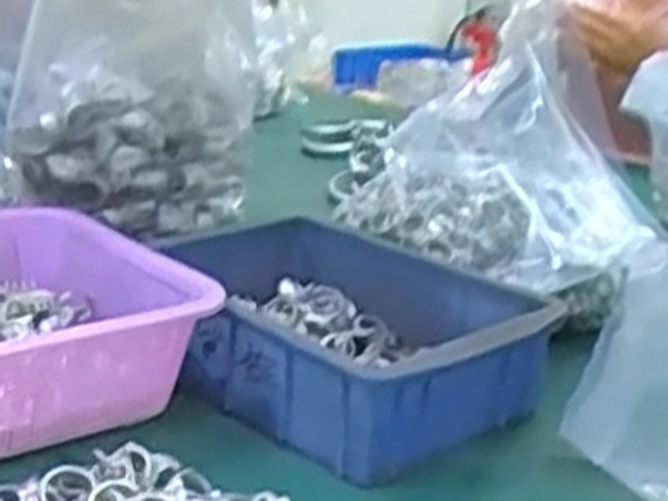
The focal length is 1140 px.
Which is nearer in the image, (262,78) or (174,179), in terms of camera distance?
(174,179)

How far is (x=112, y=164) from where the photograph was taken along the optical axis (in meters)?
0.81

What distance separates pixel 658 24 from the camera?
1322 mm

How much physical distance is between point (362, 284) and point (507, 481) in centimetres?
20.6

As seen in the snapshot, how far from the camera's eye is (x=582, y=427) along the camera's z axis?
2.085 ft

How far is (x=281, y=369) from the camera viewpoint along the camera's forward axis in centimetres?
64.6

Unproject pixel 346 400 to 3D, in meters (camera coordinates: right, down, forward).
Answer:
(0.007, 0.078, 0.597)

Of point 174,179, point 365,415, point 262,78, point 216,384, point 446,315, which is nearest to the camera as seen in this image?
point 365,415

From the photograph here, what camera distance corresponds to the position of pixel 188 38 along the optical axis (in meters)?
0.85

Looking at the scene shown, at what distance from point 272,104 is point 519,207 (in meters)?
0.69

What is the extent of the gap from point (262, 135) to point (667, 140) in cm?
44.5

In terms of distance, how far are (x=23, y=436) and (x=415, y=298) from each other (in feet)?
0.96

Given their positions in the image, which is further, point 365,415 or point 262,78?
point 262,78

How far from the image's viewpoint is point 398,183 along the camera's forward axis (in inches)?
33.13

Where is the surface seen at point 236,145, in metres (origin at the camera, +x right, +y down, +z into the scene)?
(-0.076, -0.082, 0.887)

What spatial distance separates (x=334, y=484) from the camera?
0.61m

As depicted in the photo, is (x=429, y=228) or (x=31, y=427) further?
(x=429, y=228)

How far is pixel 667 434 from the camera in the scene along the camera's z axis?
639 millimetres

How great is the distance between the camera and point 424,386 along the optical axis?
61.1 cm

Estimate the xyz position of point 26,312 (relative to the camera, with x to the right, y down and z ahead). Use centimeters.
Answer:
(-18.6, 3.7, 68.2)

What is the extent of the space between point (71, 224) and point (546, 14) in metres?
0.38

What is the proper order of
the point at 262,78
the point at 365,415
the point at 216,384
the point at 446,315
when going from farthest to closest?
the point at 262,78 > the point at 446,315 > the point at 216,384 > the point at 365,415

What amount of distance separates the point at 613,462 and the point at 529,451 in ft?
0.17
